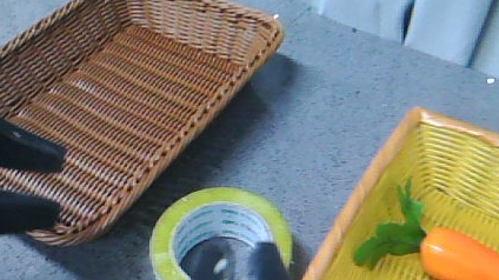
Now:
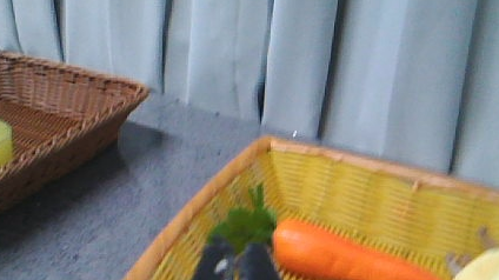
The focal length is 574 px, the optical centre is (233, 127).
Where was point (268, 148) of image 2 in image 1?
[420, 121]
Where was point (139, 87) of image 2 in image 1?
[274, 28]
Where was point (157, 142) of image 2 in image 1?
[291, 79]
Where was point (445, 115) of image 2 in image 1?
out of view
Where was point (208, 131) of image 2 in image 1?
[345, 58]
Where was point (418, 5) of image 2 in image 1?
out of view
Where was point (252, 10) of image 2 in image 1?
out of view
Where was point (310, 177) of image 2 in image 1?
[463, 158]
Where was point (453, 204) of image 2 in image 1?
out of view
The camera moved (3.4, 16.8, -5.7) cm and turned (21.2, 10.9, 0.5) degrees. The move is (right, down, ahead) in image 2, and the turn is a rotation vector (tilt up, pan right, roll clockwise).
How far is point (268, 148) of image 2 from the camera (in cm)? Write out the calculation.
Match in image 1: (420, 121)
Lens distortion: small
Corrected for the turn = (420, 121) rotated by (-21.2, -10.9, -0.5) degrees = (313, 337)
Disparity in y = 337 - 148 = 189 px
Pixels from centre = 337 - 127 = 210 px
Depth = (focal length * move down - pixels from centre * move ahead) / disparity = (574 * 16.8 - 210 * (-5.7)) / 189 = (9643.2 - (-1197)) / 189 = 10840.2 / 189 = 57.4 cm
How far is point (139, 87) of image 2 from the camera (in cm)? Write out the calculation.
Match in image 1: (274, 28)
Lens distortion: small
Corrected for the turn = (274, 28) rotated by (-21.2, -10.9, -0.5) degrees = (163, 244)
Disparity in y = 244 - 87 = 157 px
Pixels from centre = 244 - 127 = 117 px
Depth = (focal length * move down - pixels from centre * move ahead) / disparity = (574 * 16.8 - 117 * (-5.7)) / 157 = (9643.2 - (-666.9)) / 157 = 10310.1 / 157 = 65.7 cm
